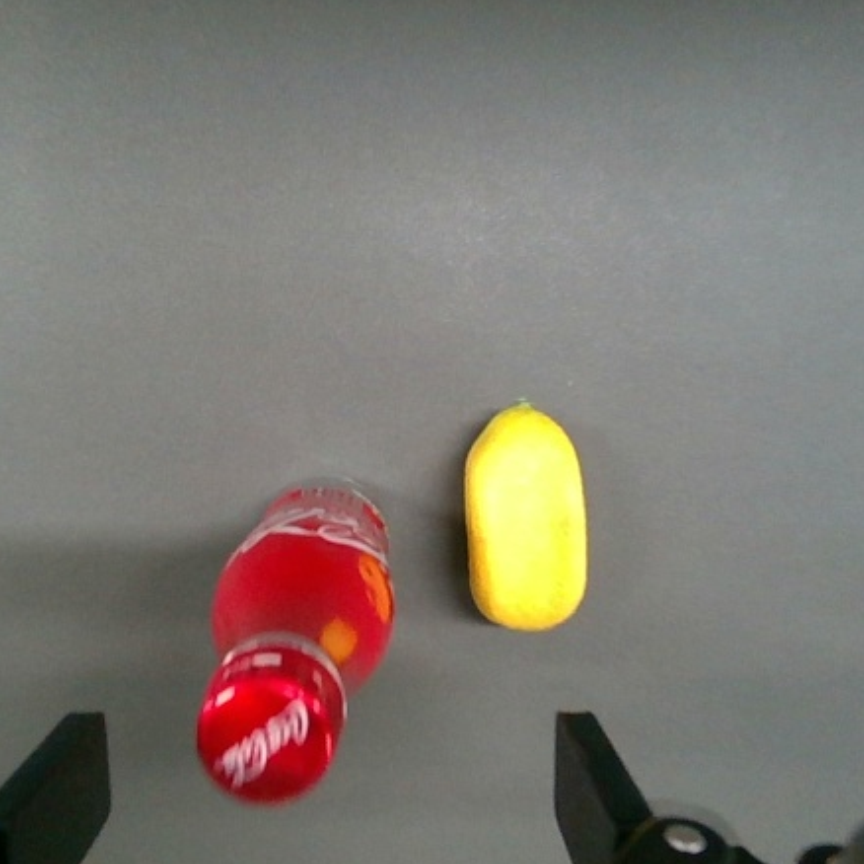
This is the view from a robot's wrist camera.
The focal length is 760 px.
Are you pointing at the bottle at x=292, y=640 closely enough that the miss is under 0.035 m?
yes
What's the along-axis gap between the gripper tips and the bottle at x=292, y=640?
roughly 7 mm
